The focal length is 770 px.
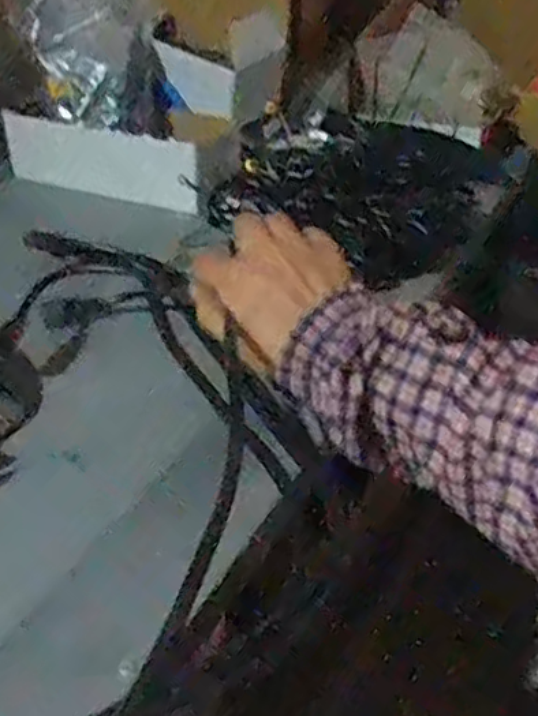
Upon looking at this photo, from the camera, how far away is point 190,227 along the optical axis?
983 mm

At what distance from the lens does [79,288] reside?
74.7 centimetres

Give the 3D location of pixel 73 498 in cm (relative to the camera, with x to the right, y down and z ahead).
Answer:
(-13.8, 9.9, 53.9)

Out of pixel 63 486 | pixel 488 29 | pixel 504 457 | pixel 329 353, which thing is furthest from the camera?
pixel 488 29

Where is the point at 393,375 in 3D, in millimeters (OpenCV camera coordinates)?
(68, 10, 425)

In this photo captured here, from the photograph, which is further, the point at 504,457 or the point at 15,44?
the point at 15,44

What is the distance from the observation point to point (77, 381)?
0.660 meters

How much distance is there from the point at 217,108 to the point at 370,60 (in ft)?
0.757

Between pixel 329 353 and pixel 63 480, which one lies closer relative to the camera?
pixel 329 353

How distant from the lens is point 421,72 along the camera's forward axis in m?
1.070

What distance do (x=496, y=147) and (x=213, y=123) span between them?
0.374m

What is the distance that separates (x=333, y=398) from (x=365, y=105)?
0.803 metres

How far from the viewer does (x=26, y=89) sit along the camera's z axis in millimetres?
1039

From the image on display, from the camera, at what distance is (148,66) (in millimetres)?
1020

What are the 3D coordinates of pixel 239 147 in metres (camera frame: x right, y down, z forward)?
(-0.039, -0.275, 1.029)

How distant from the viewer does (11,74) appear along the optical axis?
104.6 cm

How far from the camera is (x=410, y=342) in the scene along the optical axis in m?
0.423

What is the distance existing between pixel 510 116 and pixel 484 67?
0.323ft

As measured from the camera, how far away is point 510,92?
1.061m

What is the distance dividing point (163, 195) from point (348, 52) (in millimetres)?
348

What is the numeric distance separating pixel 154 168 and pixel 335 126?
1.087 feet

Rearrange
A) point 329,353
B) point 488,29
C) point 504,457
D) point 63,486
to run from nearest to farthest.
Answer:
point 504,457 → point 329,353 → point 63,486 → point 488,29

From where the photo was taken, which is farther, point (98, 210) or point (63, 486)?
point (98, 210)
